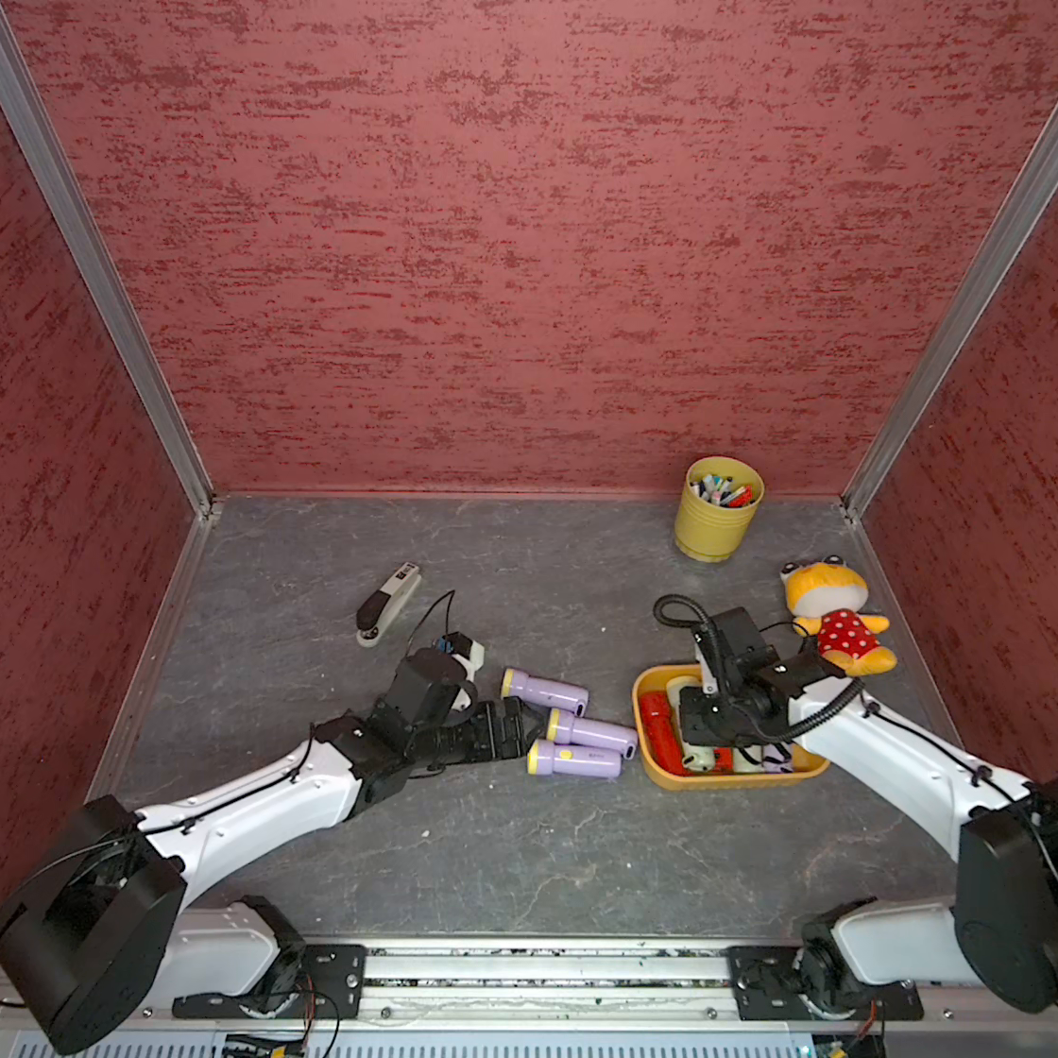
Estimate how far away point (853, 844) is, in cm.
85.9
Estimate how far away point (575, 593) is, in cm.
110.7
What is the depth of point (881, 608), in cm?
111.3
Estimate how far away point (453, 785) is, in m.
0.90
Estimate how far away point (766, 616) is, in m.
1.08
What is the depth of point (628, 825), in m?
0.87
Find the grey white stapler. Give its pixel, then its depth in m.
(401, 586), 1.059 m
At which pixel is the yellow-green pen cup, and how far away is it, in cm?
(719, 500), 105.6 cm
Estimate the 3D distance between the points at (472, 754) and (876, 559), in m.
0.87
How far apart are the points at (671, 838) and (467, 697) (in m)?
0.38
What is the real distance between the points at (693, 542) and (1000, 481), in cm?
41.2
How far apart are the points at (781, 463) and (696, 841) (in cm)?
67.6
